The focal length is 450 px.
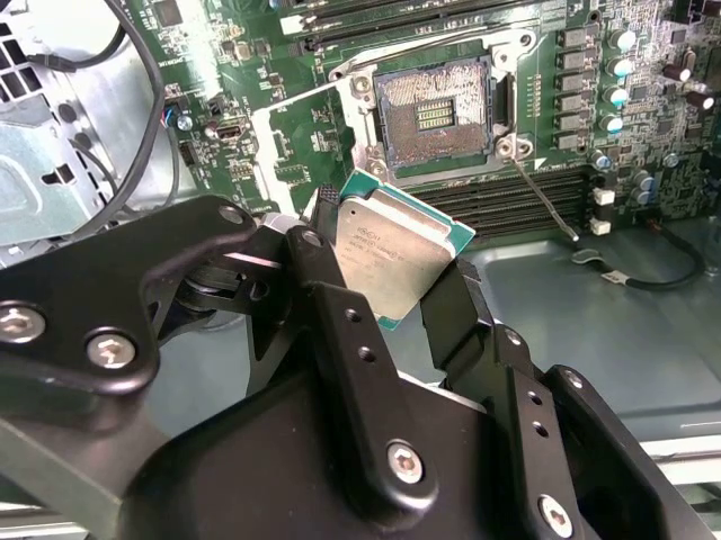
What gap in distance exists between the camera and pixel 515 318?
0.781ft

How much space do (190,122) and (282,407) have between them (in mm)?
213

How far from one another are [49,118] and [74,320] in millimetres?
147

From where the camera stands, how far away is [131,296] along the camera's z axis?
0.074m

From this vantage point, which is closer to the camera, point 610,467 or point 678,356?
point 610,467

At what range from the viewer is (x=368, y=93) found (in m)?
0.228

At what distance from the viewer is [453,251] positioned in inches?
5.86

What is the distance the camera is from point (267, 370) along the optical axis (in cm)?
10.3

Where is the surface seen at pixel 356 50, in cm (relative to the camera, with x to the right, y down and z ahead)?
(-0.1, -10.7, 21.9)

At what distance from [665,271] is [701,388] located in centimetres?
7.8

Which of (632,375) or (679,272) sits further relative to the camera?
(679,272)

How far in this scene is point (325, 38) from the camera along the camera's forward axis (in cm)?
21.5

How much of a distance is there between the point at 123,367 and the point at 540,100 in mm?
235

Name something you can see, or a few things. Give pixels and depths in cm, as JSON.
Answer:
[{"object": "cpu", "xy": [398, 253], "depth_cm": 14.9}]

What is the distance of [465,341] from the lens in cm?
12.8

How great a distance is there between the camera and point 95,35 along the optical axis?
226 mm

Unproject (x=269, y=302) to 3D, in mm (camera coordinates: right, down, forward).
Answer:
(-23, 9, 115)

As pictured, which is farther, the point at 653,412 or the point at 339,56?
the point at 339,56
